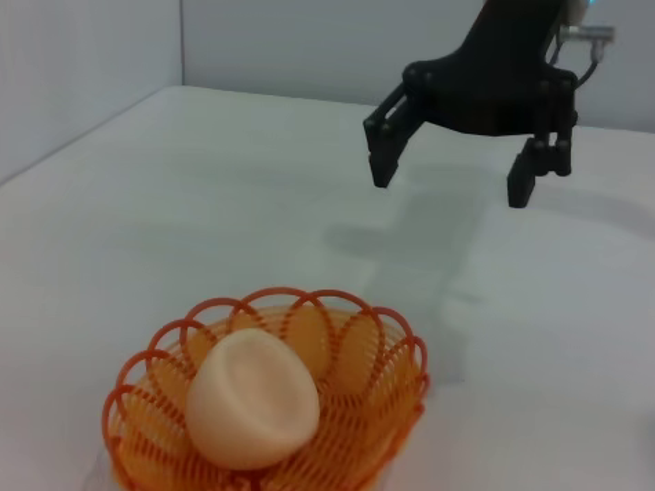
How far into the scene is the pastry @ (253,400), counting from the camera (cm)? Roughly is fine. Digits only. 35
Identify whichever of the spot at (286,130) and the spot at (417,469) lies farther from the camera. spot at (286,130)
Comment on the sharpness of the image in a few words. Somewhat soft and slightly blurry.
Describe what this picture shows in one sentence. A rounded, pale beige object that looks like a bun sits in an orange basket with a looped rim on a white surface, with a black robot gripper above.
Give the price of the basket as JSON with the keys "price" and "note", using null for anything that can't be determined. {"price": null, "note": "The price can't be told from the photo."}
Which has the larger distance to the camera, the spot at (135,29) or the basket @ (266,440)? spot at (135,29)
